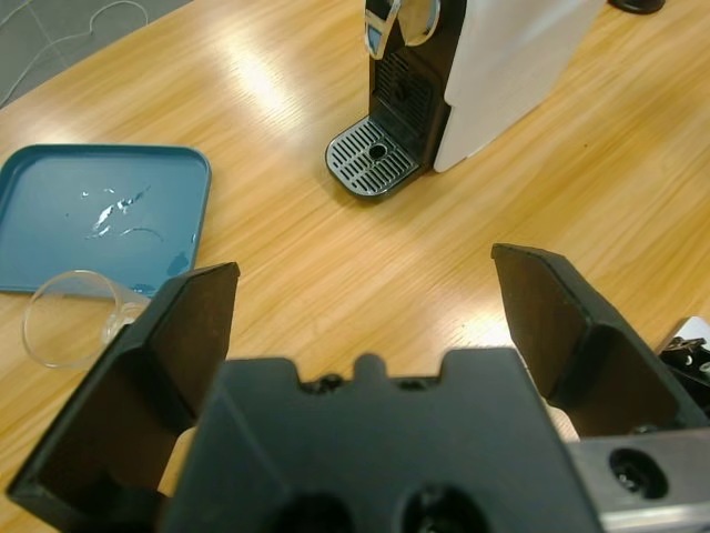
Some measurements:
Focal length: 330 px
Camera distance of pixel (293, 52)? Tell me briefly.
Maybe 41.4 cm.

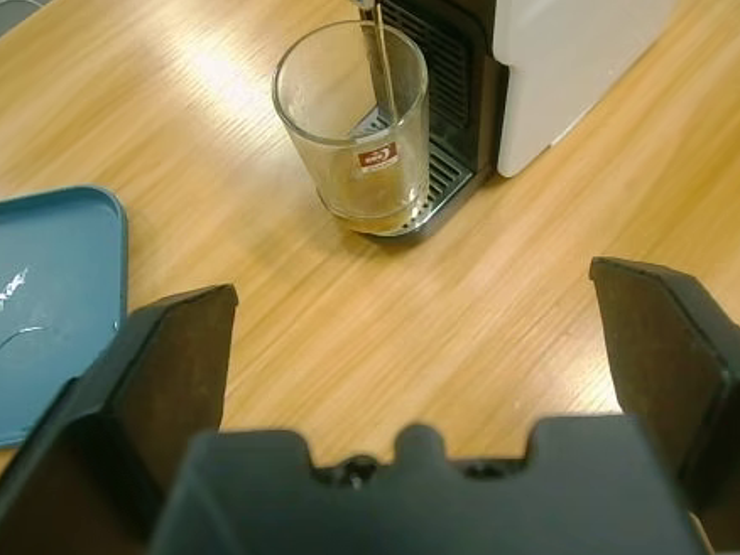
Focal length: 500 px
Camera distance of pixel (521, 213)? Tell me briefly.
Maybe 32.0 cm.

